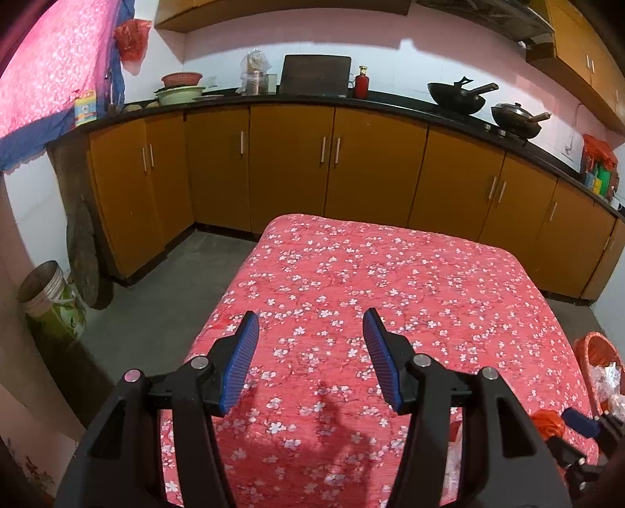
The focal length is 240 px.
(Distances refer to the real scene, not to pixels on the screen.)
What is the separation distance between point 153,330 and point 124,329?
0.153 metres

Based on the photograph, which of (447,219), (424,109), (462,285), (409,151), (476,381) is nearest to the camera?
(476,381)

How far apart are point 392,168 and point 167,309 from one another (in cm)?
110.4

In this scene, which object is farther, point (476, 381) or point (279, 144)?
point (279, 144)

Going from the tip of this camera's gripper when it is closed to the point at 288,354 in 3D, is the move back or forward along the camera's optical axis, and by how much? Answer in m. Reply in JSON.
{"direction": "forward", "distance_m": 0.094}

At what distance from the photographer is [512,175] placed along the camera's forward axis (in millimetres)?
750

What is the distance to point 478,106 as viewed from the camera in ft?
2.589

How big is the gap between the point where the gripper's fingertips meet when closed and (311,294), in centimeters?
17.0

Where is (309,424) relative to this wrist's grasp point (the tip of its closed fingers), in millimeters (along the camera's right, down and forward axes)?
(-3, 107, 34)

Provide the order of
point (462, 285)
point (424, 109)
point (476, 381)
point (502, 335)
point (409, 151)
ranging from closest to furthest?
point (476, 381), point (502, 335), point (462, 285), point (409, 151), point (424, 109)

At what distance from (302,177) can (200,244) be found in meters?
0.695

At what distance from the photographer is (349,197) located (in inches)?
40.25

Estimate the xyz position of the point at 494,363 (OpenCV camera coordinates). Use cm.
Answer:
(21.9, 13.1, 20.7)

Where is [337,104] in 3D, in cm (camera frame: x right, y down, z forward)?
(9.9, -59.2, 81.5)

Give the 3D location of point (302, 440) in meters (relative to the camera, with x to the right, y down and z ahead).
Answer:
(-0.008, 0.149, 0.152)

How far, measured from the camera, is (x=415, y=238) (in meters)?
0.433

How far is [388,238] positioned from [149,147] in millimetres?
1051

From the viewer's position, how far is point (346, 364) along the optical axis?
0.218 m

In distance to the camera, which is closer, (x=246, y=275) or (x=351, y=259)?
(x=246, y=275)

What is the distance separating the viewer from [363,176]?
3.130 ft

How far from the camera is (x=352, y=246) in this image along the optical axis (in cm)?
39.4

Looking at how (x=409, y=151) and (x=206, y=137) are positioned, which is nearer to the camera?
(x=409, y=151)

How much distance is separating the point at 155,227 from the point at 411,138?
48.28 inches

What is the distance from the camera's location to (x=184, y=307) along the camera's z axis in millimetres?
894

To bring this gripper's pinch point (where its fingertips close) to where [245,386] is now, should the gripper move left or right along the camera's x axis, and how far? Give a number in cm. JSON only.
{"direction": "left", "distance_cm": 6.1}

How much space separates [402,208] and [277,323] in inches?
35.03

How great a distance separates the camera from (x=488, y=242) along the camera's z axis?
0.946 meters
